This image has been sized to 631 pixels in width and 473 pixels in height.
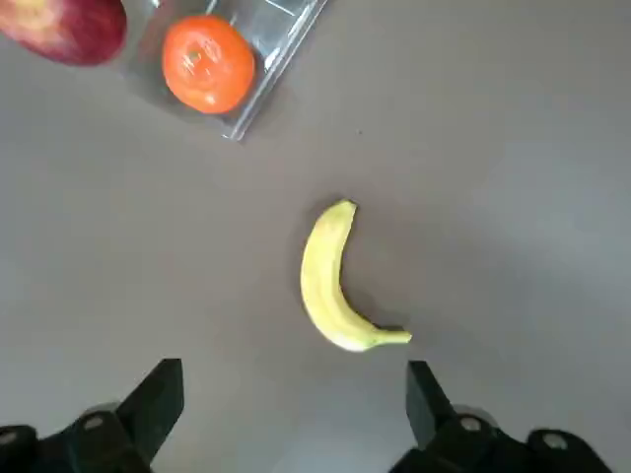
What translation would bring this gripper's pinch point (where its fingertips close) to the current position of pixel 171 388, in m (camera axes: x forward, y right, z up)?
(-0.026, -0.042, 0.000)

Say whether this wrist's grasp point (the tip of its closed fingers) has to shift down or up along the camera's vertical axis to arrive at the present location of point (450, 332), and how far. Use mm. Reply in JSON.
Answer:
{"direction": "down", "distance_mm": 52}

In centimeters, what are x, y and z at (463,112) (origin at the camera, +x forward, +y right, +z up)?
(37.1, 14.3, 12.6)

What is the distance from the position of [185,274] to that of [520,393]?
0.41 m

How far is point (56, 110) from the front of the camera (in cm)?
40.3

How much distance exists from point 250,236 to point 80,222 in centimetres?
19.9

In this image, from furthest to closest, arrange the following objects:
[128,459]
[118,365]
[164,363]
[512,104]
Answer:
1. [118,365]
2. [512,104]
3. [164,363]
4. [128,459]

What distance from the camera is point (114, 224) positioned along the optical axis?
43.2cm

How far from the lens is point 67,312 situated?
467 millimetres

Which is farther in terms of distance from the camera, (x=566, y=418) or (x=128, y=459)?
(x=566, y=418)

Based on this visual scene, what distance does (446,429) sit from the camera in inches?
3.74

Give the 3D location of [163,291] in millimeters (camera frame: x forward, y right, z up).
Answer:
(449, -181, -58)

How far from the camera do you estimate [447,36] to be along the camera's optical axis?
1.163ft

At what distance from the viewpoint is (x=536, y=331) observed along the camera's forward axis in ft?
1.39

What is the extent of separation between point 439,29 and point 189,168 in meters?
0.28

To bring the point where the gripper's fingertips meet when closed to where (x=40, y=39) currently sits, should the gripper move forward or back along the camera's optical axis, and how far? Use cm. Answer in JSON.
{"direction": "forward", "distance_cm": 9.2}

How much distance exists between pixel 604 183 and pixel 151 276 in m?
0.49

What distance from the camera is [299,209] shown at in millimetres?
411

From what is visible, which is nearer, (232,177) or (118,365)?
(232,177)

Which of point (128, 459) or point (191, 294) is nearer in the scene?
point (128, 459)

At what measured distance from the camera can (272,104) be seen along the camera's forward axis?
1.258 feet

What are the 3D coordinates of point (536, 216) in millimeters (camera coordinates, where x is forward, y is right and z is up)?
(391, 226, 26)

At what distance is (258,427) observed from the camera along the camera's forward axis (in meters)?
0.49

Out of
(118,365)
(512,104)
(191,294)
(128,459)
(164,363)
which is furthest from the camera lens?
(118,365)

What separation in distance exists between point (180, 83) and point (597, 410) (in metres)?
0.56

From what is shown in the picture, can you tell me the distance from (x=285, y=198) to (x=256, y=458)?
0.35 meters

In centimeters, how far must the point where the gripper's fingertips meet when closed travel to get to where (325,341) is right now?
30.2
